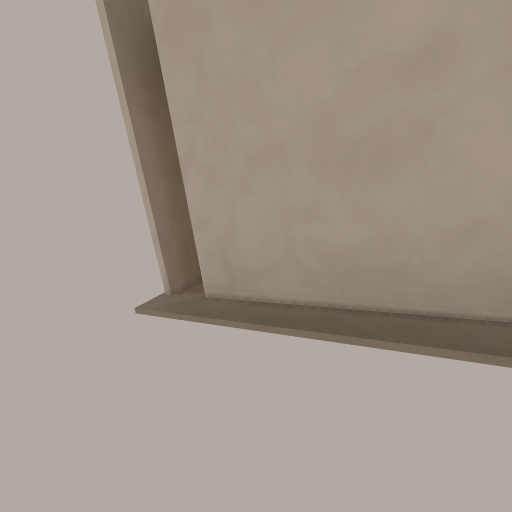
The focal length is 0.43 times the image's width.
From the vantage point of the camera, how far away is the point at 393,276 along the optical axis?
1.41m

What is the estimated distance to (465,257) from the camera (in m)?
1.24

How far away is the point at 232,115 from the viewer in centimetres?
155.9

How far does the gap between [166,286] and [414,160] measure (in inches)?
84.52

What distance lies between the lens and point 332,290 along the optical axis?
1594 mm

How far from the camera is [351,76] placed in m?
1.23

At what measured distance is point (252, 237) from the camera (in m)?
1.74

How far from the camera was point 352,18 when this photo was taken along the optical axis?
1.17m

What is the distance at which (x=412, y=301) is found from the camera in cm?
140.2

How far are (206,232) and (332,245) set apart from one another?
0.99 metres

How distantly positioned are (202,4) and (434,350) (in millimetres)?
2369

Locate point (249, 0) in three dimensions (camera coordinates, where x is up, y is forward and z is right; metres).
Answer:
(1.464, 1.337, -0.037)

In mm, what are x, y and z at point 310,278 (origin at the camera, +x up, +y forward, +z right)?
(-158, 1638, 383)

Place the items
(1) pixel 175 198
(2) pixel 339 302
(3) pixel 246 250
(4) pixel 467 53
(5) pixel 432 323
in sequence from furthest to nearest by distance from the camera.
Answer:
1. (1) pixel 175 198
2. (3) pixel 246 250
3. (2) pixel 339 302
4. (5) pixel 432 323
5. (4) pixel 467 53

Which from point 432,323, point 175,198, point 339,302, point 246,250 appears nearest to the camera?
point 432,323

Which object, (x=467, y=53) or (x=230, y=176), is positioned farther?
(x=230, y=176)

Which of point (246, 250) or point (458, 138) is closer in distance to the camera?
point (458, 138)

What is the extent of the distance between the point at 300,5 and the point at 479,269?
1690 mm

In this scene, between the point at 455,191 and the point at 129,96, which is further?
the point at 129,96

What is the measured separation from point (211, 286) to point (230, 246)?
43.9 cm

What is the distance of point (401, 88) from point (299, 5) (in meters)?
0.71

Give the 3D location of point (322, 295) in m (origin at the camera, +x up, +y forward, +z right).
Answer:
(-0.277, 1.634, 0.466)

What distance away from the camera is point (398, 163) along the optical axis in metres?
1.25
